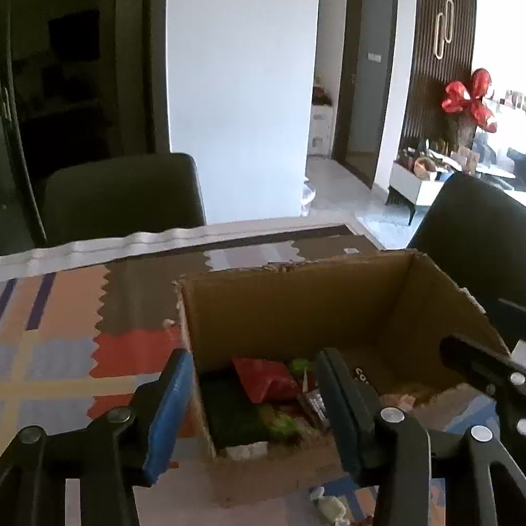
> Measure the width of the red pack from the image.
around 2.2 inches
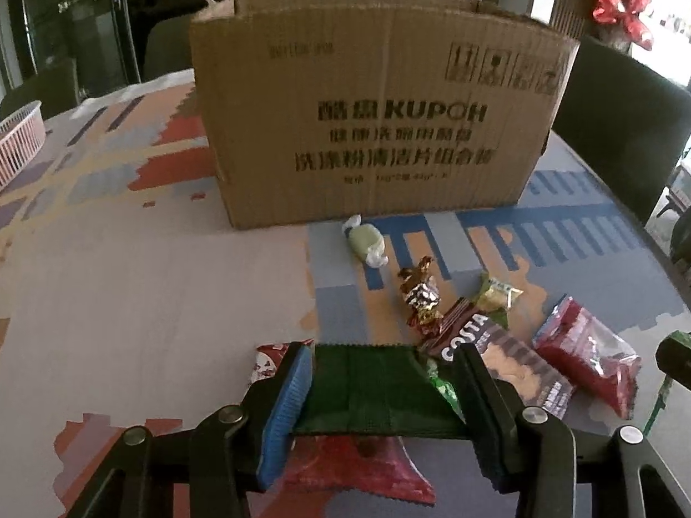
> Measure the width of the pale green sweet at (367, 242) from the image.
around 0.9 inches
